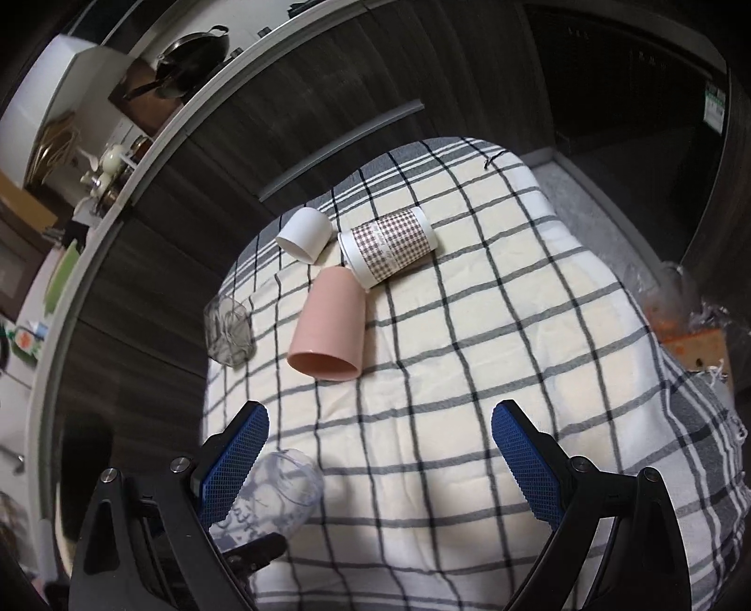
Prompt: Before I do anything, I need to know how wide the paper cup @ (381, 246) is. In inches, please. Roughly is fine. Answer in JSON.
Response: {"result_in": 2}

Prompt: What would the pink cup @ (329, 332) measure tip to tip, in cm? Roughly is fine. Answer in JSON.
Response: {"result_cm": 12}

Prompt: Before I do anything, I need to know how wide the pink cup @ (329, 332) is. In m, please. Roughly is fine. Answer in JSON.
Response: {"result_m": 0.07}

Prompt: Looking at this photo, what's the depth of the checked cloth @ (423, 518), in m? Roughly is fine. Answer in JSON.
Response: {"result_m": 0.20}

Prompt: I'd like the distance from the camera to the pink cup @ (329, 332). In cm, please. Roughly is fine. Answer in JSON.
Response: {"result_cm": 26}

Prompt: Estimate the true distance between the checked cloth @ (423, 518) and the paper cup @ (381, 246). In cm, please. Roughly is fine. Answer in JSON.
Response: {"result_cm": 26}

